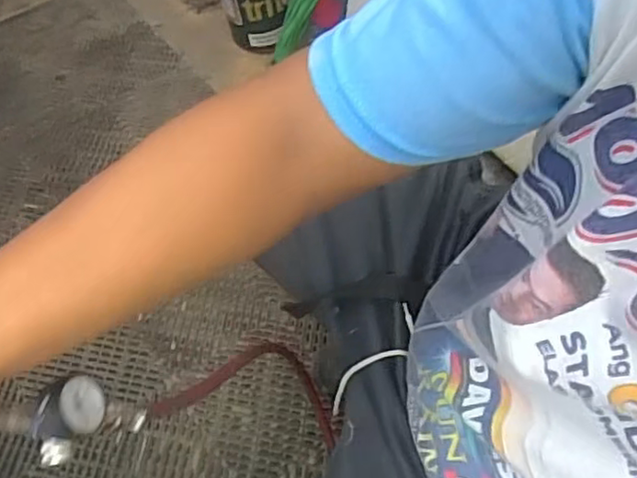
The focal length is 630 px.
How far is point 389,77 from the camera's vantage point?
298 millimetres

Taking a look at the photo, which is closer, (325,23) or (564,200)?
(564,200)

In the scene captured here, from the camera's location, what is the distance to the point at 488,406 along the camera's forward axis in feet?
1.408

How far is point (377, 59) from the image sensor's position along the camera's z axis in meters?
0.302

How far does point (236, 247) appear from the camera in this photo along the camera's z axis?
0.336m

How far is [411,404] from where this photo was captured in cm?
54.2

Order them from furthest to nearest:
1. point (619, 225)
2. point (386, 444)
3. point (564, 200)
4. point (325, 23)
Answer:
point (325, 23) → point (386, 444) → point (564, 200) → point (619, 225)

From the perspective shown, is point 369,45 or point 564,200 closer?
point 369,45

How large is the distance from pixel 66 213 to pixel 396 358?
352 millimetres

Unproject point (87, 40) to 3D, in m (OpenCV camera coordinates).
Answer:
(-0.511, -0.437, 1.332)

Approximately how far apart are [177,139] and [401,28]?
115 mm

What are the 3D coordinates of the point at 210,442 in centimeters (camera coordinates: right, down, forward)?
(-15.8, 29.1, 87.8)

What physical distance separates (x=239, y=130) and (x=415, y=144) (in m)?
0.085

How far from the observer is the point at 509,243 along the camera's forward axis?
406mm

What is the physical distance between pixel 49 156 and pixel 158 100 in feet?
0.845

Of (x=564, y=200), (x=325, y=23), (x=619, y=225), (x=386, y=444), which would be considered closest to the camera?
(x=619, y=225)

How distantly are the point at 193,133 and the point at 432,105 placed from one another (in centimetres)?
11.3

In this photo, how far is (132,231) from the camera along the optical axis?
0.301m

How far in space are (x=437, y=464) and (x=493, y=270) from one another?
15.6 centimetres

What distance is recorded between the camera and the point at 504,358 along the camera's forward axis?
423 mm

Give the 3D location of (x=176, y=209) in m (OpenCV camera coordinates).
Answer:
(-0.073, -0.015, 0.312)

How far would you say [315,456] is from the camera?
88.5 centimetres
